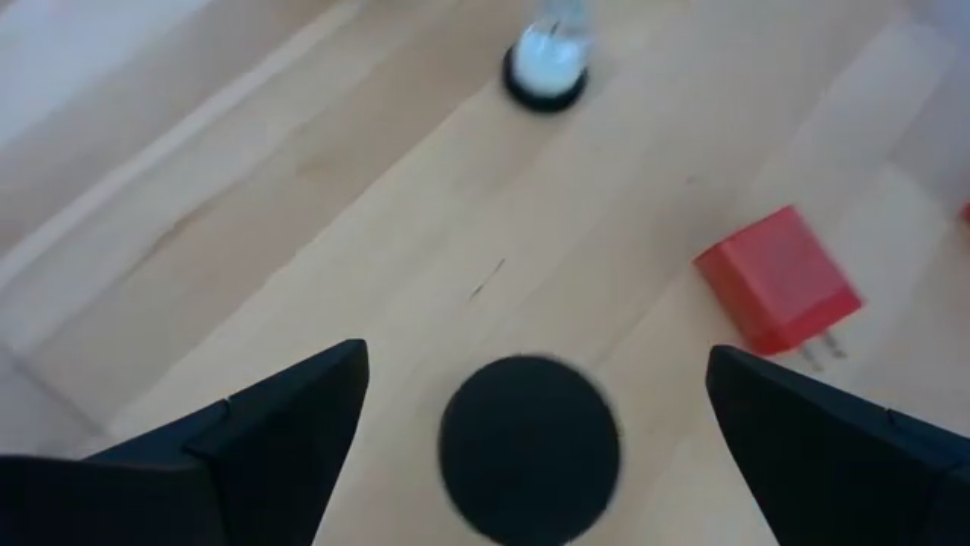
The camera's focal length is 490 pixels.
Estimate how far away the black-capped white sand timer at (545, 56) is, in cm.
25.1
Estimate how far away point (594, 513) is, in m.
0.116
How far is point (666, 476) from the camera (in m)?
0.215
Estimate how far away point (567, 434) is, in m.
0.120
